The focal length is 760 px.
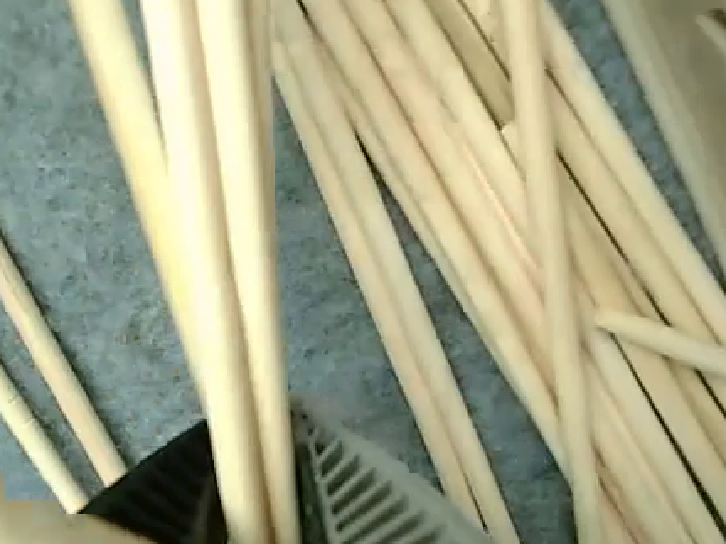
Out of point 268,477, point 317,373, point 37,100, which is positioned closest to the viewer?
point 268,477

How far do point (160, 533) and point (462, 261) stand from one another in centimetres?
7.9

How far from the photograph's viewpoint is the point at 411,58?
0.457 ft

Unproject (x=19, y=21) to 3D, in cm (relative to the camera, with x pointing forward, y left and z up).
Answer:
(13.5, 6.2, 4.5)

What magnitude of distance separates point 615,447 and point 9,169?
13.6 centimetres

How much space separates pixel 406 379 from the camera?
0.159 m

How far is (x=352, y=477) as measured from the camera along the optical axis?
108 millimetres

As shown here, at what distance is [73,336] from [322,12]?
3.23 inches

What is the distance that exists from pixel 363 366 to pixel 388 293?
1.7 centimetres

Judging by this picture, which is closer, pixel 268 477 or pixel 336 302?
pixel 268 477

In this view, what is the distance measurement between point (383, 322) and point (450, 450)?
3.4 cm

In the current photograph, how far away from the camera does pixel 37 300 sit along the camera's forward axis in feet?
0.502

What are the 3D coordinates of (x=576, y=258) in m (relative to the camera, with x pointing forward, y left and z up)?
(0.152, -0.041, 0.002)

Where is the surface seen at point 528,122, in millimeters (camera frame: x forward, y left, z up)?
(141, -29, 27)

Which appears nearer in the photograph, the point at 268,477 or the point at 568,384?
the point at 268,477

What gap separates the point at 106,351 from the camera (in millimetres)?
157

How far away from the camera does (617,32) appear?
14.0cm

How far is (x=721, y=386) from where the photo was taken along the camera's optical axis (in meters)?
0.161

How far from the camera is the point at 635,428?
0.164 m

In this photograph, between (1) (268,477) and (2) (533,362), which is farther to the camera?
(2) (533,362)

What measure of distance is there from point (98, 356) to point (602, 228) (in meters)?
0.106

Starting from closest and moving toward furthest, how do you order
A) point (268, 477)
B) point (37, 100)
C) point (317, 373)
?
point (268, 477) → point (37, 100) → point (317, 373)

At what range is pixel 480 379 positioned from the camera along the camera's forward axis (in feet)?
0.529
